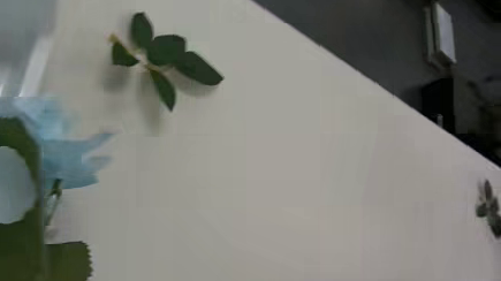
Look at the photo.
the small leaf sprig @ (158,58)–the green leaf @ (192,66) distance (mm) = 43
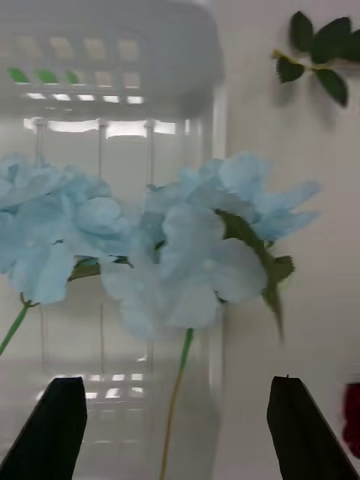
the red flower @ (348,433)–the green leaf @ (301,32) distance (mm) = 431
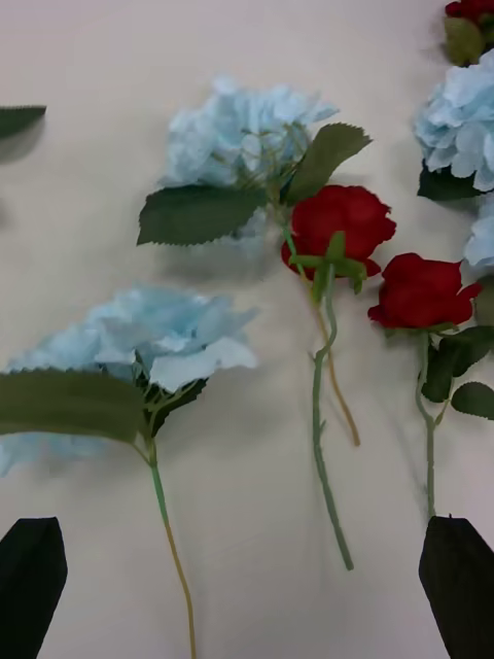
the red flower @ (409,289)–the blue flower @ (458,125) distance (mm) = 199
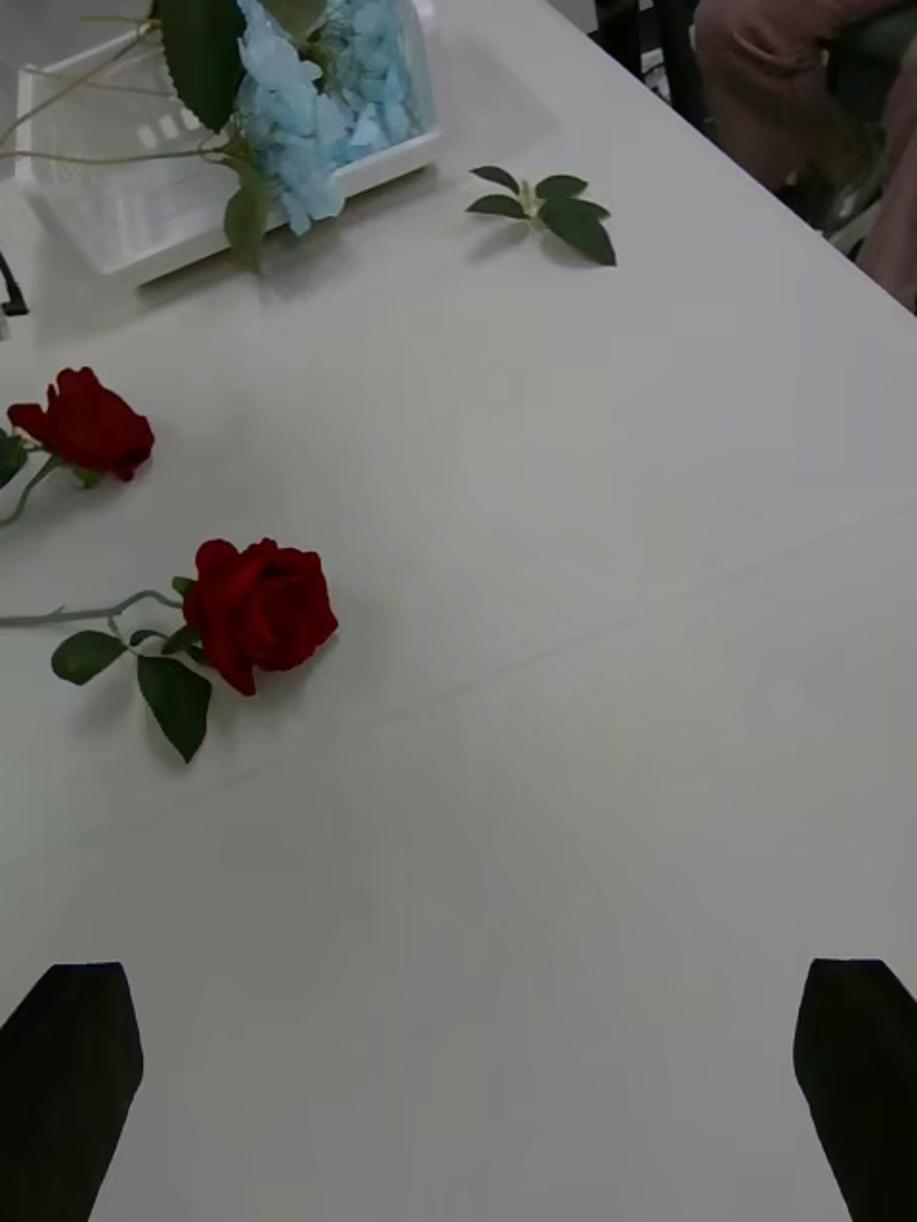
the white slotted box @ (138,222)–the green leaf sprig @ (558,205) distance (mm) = 433
